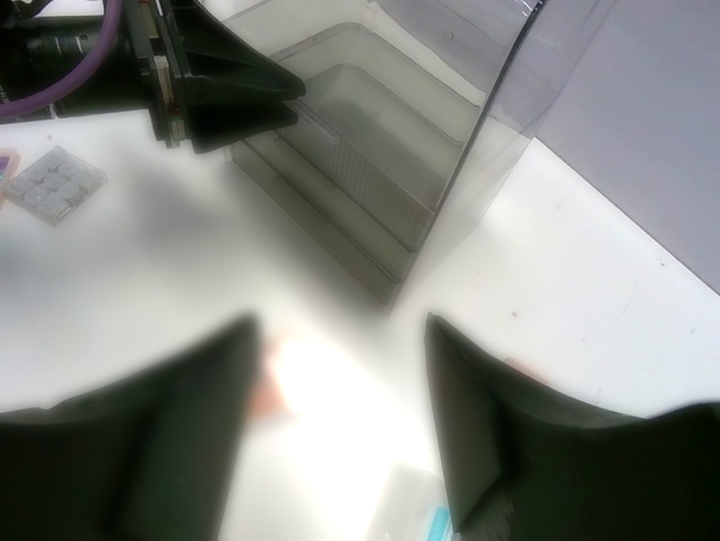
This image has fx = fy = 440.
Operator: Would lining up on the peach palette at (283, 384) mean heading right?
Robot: no
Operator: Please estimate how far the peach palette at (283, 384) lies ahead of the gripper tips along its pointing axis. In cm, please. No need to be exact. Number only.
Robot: 9
